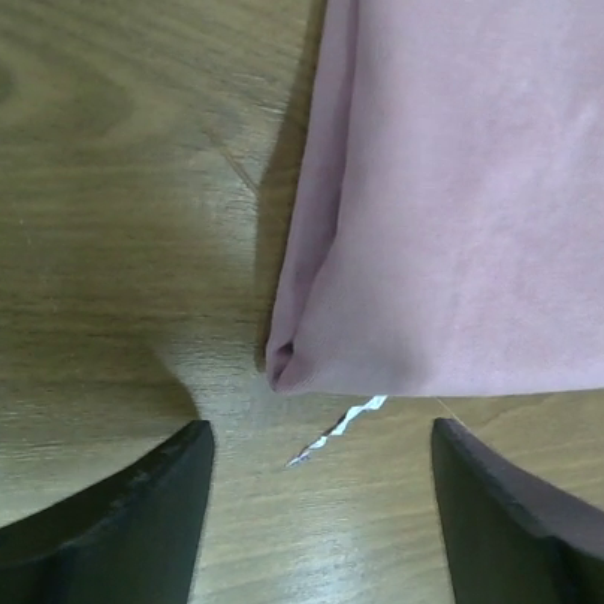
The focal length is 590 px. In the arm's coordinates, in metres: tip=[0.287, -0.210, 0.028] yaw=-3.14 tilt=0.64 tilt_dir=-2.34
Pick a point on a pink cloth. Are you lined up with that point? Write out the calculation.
Pink cloth: pixel (549, 202)
Going straight down, the gripper lands at: (285, 392)
Error right in the image ~ 0.079 m
Error up in the image ~ 0.047 m
Image right, in the arm's axes = (cos(yaw), sin(yaw)) = (cos(-3.14), sin(-3.14)) = (-1.000, -0.002)
Image up, in the arm's axes = (-sin(yaw), cos(yaw)) = (0.002, -1.000)
Move = error right * image right + error up * image up = 0.079 * (-1.000, -0.002) + 0.047 * (0.002, -1.000) = (-0.079, -0.047) m
Goal = tip + move = (0.287, -0.210) + (-0.079, -0.047) = (0.208, -0.257) m
Distance to move = sqrt((-0.079)**2 + (-0.047)**2) = 0.092 m
Lined up (within 0.02 m)? 0.092 >= 0.02, so no
